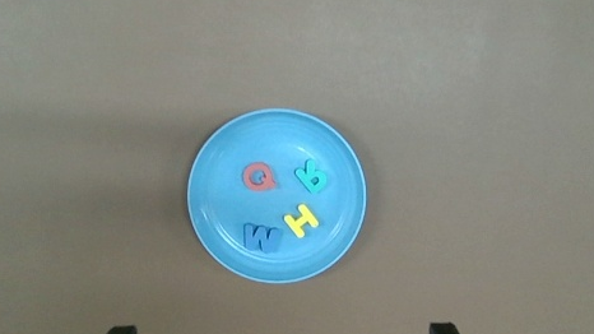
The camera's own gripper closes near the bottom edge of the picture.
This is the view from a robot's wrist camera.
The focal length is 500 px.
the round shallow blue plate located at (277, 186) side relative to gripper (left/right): Left
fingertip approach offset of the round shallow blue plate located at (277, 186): 39.9 centimeters
